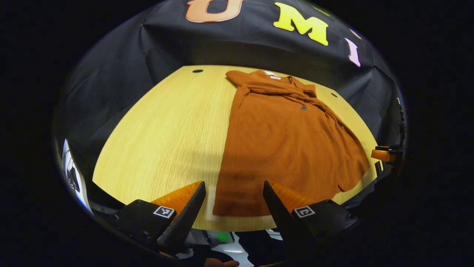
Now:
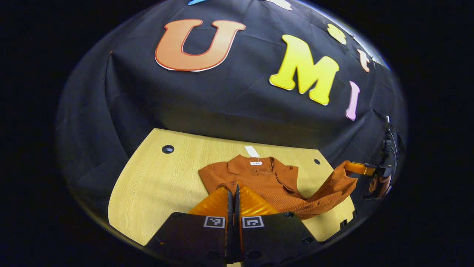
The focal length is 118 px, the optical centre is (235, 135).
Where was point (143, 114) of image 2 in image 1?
[174, 56]
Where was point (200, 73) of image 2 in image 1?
[222, 22]
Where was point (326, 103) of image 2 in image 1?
[326, 44]
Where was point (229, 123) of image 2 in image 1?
[249, 52]
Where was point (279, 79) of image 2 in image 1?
[280, 24]
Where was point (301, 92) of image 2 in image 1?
[301, 33]
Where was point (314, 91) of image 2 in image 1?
[312, 34]
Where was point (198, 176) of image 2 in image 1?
[225, 80]
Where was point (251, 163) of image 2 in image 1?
[271, 77]
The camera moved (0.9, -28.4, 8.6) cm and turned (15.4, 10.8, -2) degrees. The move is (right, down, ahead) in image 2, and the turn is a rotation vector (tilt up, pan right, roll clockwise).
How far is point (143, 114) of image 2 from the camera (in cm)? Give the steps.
In image 1: (174, 56)
Lens distortion: too large to triangulate
Estimated depth ≈ 43.2 cm
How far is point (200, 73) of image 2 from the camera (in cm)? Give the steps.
In image 1: (222, 22)
Lens distortion: too large to triangulate
Estimated depth ≈ 34.3 cm
